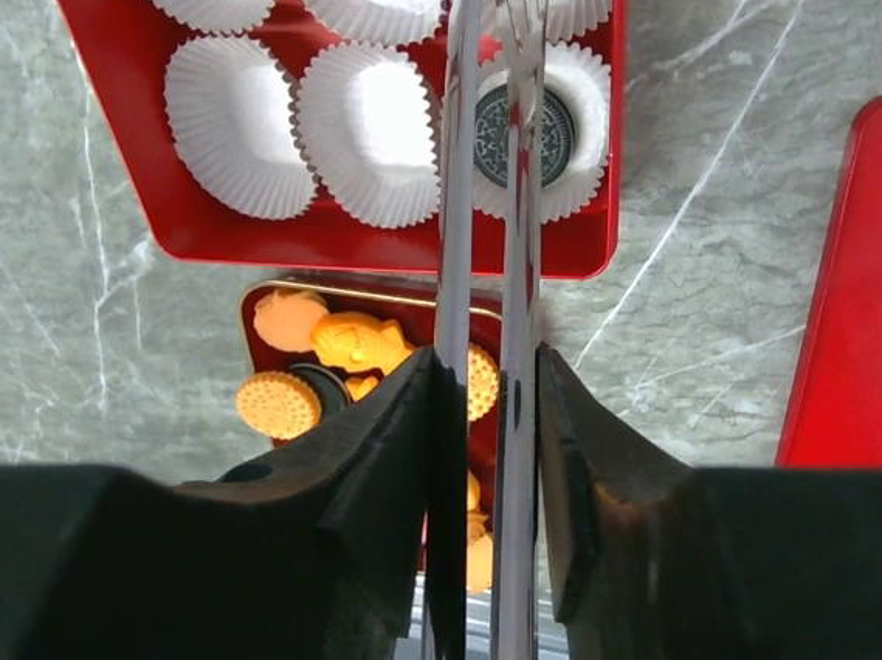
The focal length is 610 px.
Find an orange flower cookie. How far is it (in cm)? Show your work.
Pixel: (357, 343)
Endpoints: (310, 340), (411, 344)
Apparent size = √((411 - 310)² + (344 - 340)²) = 101 px
True size ≈ 5.4 cm
Distance = focal length · true size / apparent size = 610 · 5.4 / 101 = 32.6 cm
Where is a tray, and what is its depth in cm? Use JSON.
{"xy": [126, 39], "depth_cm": 24.0}
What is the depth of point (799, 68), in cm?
23.7
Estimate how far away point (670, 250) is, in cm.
28.8
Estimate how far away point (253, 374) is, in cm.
38.9
